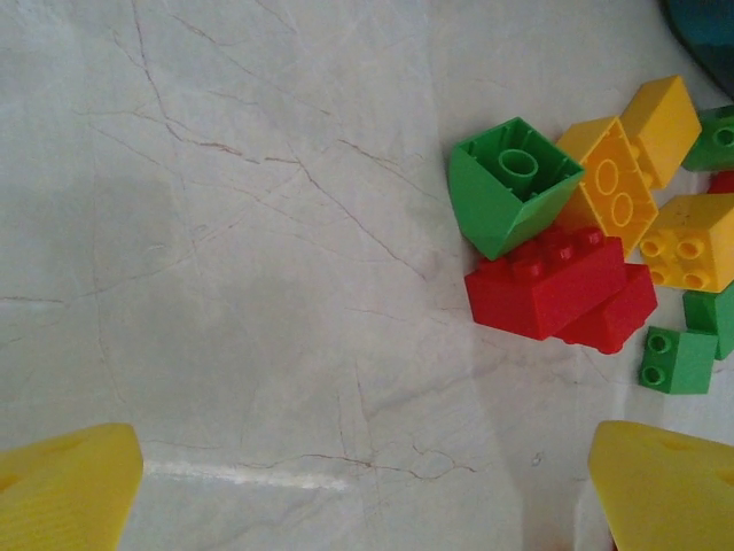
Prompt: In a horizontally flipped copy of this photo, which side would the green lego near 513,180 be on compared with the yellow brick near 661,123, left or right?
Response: right

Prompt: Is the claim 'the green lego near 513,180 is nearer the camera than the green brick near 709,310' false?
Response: no

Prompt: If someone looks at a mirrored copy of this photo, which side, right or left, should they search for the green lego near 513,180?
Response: left

